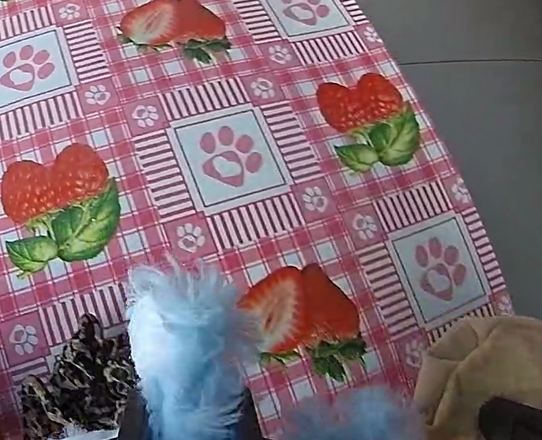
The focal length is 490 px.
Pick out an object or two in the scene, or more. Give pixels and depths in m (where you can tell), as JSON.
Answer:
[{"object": "beige knitted sock", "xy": [491, 377]}, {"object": "table", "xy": [120, 59], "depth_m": 0.355}]

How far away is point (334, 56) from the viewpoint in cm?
40.1

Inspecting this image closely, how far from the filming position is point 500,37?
4.571 feet

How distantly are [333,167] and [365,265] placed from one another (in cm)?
7.7

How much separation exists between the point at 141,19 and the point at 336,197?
0.217 m

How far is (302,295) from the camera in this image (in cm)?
32.1

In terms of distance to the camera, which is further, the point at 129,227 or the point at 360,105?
the point at 360,105

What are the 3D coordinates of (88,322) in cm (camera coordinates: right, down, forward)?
(-10.2, 5.7, 25.4)

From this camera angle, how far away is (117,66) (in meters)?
0.352

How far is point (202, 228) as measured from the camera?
320mm

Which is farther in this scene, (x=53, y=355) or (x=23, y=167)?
(x=23, y=167)

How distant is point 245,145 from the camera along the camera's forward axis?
1.151 feet

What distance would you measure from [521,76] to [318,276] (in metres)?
1.375

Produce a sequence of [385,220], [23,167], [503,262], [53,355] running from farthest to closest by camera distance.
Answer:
[503,262], [385,220], [23,167], [53,355]

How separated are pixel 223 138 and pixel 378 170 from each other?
12.0cm

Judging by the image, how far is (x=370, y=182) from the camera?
14.35 inches

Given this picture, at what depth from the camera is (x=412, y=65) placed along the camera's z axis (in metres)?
1.227

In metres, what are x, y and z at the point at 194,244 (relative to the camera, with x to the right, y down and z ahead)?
(-0.050, 0.016, 0.315)
